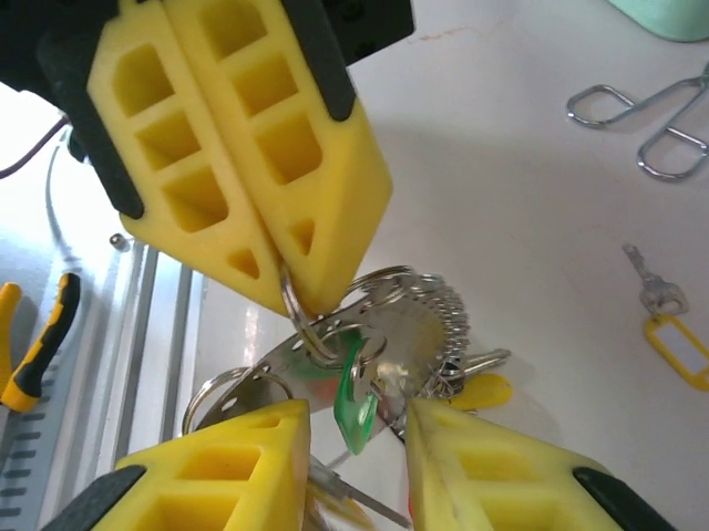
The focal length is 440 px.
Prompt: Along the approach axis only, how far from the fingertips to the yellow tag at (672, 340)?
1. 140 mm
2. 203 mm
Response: 1. 140 mm

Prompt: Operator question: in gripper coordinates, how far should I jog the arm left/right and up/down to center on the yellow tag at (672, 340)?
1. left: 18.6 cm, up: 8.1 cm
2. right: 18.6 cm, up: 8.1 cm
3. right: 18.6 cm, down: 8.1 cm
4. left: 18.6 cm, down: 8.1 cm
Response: 3. right: 18.6 cm, down: 8.1 cm

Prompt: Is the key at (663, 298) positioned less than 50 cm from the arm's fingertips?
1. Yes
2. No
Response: 1. Yes

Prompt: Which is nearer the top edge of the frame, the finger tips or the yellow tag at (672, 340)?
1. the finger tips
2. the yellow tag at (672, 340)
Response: 2. the yellow tag at (672, 340)

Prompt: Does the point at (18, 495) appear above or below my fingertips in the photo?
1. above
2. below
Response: 2. below

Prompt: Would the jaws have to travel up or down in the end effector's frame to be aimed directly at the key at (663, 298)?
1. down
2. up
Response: 1. down

